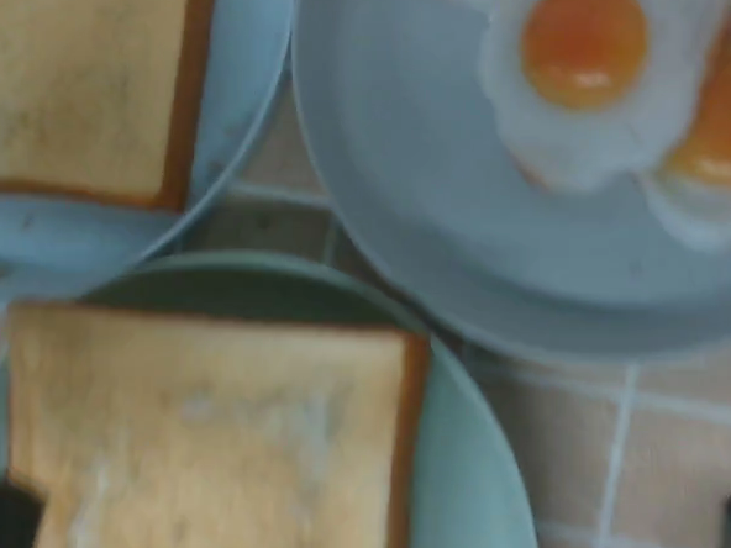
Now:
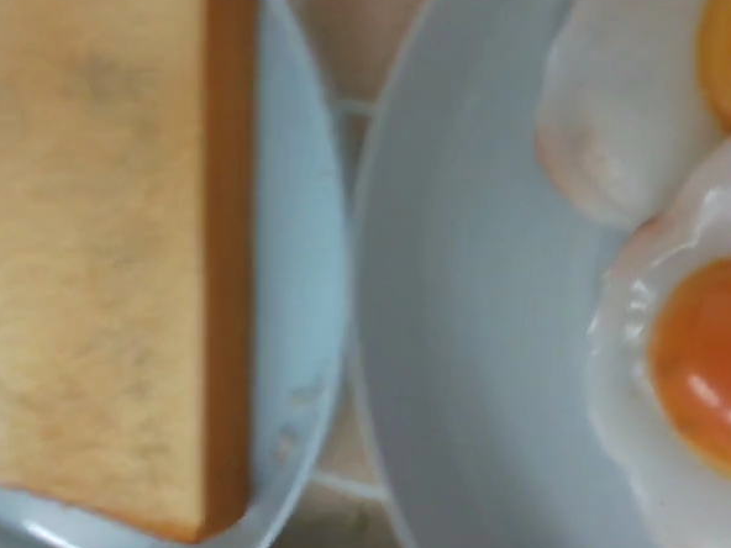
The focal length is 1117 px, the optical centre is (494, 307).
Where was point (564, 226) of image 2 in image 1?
[431, 3]
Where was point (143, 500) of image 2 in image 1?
[114, 180]
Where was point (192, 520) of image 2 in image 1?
[152, 190]
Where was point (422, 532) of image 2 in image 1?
[328, 171]
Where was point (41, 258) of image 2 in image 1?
[56, 19]
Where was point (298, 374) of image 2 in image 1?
[235, 110]
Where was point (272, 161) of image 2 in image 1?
out of view
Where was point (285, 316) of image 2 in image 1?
[231, 72]
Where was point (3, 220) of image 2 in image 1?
out of view
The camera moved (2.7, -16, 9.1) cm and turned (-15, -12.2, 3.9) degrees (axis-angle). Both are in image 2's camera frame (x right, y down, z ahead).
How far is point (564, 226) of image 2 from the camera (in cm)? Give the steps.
In image 1: (431, 3)
Lens distortion: small
Without the rotation = (431, 3) rotated by (15, 12.2, -3.9) degrees = (644, -352)
Parallax in y = -352 − 226 = -578 px
Pixels from centre = -352 − 307 = -659 px
Depth = (focal length × move down − pixels from centre × move ahead) ÷ parallax = (1117 × (-16) − (-659) × 9.1) ÷ (-578) = (-17872 − (-5996.9)) ÷ (-578) = -11875.1 ÷ (-578) = 20.5 cm
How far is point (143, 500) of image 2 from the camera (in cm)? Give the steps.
In image 1: (114, 180)
Lens distortion: small
Without the rotation = (114, 180) rotated by (15, 12.2, -3.9) degrees = (333, -100)
Parallax in y = -100 − 500 = -600 px
Pixels from centre = -100 − 307 = -407 px
Depth = (focal length × move down − pixels from centre × move ahead) ÷ parallax = (1117 × (-16) − (-407) × 9.1) ÷ (-600) = (-17872 − (-3703.7)) ÷ (-600) = -14168.3 ÷ (-600) = 23.6 cm
